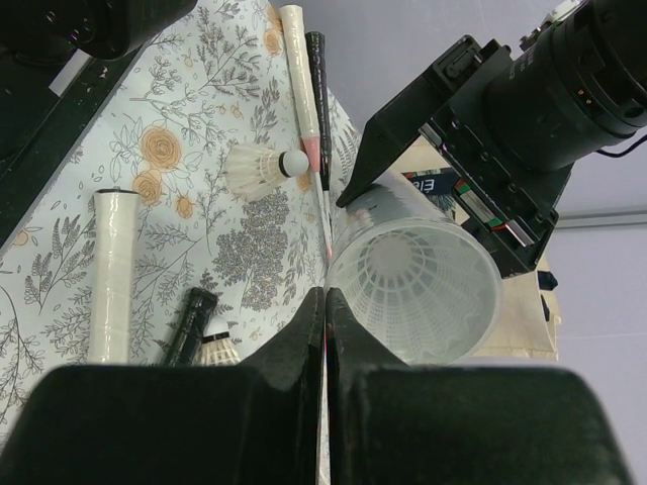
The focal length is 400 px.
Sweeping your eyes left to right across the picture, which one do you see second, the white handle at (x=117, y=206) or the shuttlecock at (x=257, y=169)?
The shuttlecock.
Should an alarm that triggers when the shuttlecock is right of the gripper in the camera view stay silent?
Yes.
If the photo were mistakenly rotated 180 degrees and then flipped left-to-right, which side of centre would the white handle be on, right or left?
Left.
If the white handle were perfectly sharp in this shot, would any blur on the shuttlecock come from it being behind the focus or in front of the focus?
Behind the focus.
